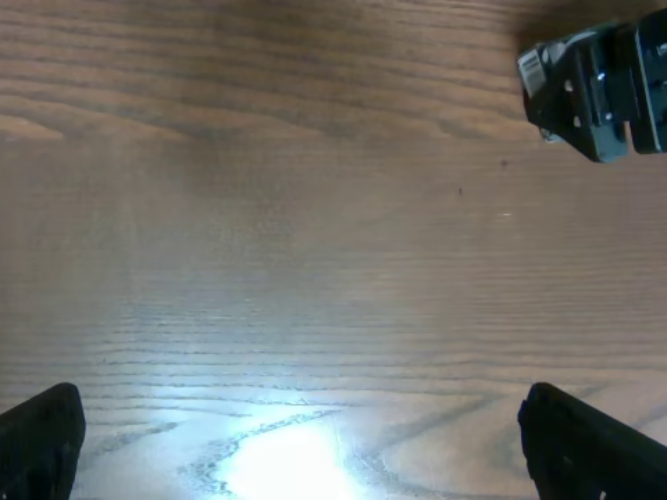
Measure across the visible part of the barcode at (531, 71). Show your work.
True span ≈ 2.8 cm
Edge pixels: (525, 53), (538, 91)
Span in pixels = √((538 − 525)² + (91 − 53)²) = 40 px
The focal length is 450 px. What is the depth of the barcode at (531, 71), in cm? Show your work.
Depth = focal length × true span ÷ span in pixels = 450 × 2.8 ÷ 40 = 31.5 cm
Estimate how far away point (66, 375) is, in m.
0.282
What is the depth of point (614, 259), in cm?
32.7
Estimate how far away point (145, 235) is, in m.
0.285
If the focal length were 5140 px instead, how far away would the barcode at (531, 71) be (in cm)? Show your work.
Depth = focal length × true span ÷ span in pixels = 5140 × 2.8 ÷ 40 = 359.8 cm
